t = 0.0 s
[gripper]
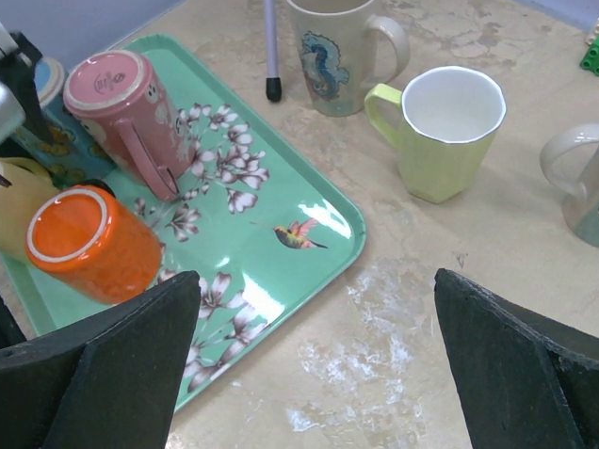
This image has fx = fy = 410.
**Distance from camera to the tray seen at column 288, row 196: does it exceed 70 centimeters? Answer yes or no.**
No

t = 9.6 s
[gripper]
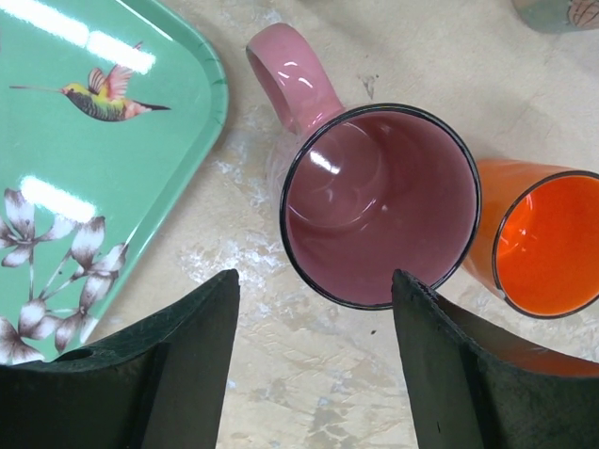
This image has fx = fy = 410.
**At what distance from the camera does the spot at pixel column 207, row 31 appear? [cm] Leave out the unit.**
24.6

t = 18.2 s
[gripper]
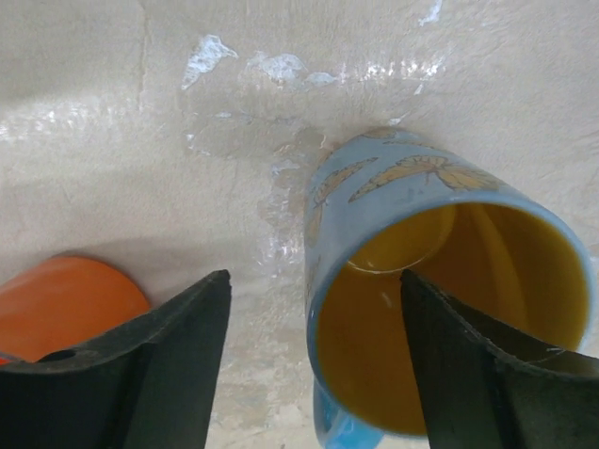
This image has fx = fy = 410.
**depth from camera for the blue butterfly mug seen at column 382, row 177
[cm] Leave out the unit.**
12.9

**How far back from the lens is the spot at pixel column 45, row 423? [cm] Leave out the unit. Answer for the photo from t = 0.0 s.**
6.6

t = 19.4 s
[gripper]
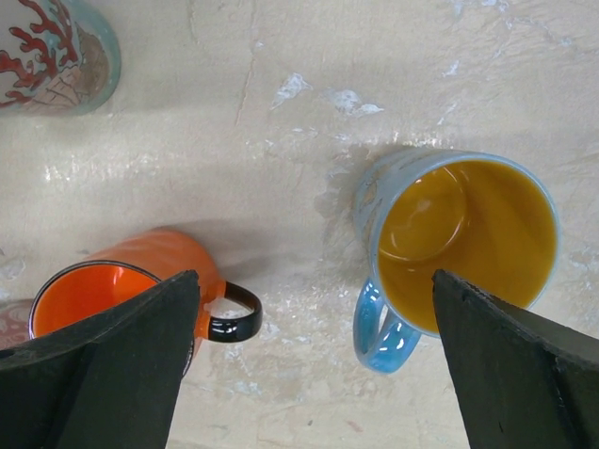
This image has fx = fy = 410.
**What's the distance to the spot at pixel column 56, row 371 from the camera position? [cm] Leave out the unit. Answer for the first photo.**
6.9

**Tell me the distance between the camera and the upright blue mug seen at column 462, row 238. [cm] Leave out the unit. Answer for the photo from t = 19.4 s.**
27.6

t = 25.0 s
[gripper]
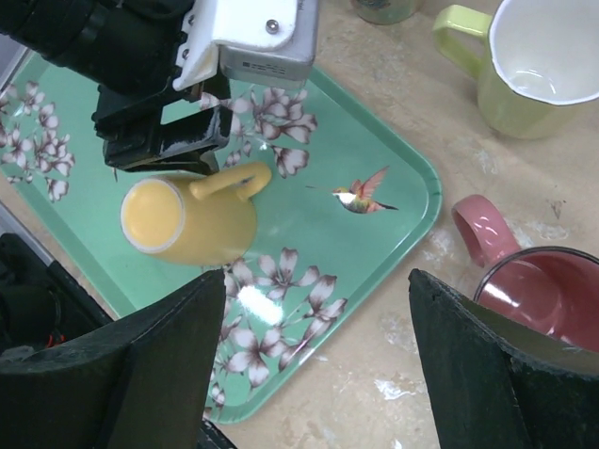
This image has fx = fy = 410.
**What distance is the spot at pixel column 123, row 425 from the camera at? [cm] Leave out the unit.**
7.3

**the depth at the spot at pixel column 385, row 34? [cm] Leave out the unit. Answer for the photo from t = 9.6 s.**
26.0

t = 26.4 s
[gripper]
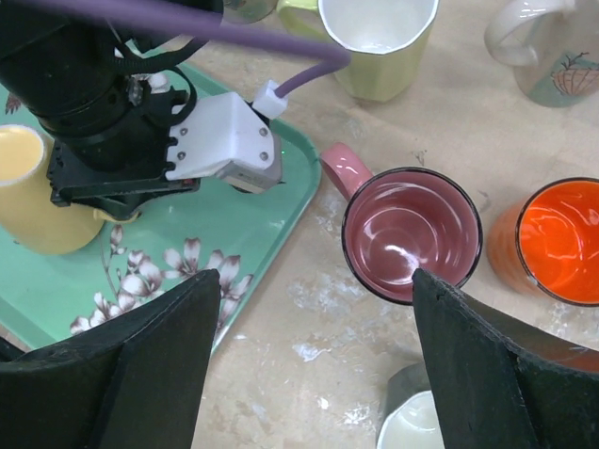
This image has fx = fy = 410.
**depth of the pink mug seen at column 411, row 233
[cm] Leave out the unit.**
35.8

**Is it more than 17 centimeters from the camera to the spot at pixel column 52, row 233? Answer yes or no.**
Yes

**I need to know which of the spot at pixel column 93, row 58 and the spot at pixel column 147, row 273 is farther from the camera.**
spot at pixel column 147, row 273

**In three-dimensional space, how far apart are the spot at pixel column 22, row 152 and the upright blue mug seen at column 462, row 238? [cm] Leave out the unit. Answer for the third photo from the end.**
31.1

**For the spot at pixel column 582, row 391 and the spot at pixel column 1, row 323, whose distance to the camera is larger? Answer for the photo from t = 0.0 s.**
spot at pixel column 1, row 323

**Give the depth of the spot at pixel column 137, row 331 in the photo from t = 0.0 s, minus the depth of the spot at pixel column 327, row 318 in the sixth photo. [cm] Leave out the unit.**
-27.1

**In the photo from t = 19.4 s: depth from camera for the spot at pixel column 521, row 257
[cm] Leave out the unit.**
19.6

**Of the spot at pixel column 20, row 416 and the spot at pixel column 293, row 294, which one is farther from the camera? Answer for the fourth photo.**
spot at pixel column 293, row 294

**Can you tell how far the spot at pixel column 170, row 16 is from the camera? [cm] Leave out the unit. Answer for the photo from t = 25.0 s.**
21.9

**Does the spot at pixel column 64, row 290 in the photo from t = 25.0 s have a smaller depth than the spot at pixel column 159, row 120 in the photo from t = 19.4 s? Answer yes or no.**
No

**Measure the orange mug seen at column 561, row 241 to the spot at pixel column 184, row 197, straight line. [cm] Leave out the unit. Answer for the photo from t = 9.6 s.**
25.2

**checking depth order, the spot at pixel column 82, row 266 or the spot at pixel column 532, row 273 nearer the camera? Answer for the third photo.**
spot at pixel column 532, row 273

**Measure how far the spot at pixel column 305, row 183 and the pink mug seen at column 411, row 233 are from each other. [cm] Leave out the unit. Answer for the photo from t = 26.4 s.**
10.7

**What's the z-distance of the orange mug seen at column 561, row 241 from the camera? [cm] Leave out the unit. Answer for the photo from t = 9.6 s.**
26.4

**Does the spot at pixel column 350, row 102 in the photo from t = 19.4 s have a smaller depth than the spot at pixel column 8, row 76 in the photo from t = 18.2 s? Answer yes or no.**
No

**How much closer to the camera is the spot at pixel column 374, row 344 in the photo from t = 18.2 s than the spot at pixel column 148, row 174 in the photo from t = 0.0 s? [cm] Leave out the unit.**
22.6

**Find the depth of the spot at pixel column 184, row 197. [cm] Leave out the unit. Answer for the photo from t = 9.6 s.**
27.0

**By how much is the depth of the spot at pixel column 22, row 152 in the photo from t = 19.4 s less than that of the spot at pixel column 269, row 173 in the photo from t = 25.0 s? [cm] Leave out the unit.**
8.0

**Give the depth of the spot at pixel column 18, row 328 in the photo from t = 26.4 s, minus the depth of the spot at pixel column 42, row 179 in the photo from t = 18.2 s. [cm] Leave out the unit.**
18.5

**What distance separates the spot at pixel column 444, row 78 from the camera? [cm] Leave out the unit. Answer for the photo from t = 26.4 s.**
37.8

